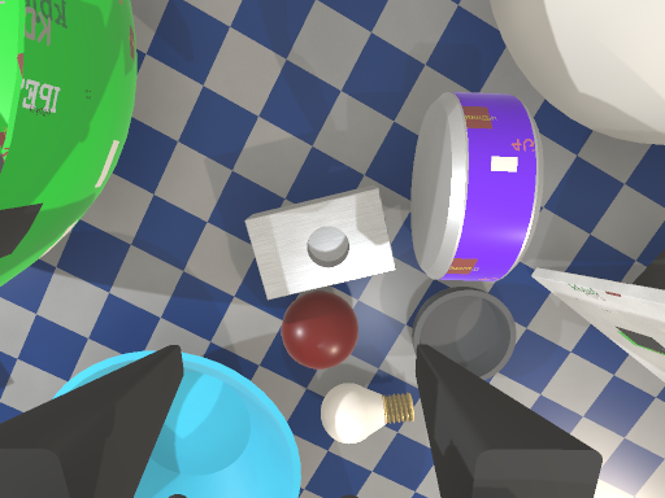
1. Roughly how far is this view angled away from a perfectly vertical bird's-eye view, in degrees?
12 deg
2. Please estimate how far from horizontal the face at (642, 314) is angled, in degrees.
79 deg
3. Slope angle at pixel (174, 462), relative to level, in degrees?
0 deg
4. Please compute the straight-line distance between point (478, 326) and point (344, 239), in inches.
4 in
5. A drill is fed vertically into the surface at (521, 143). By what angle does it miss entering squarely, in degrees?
28 deg
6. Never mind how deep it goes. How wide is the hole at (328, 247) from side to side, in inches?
1 in
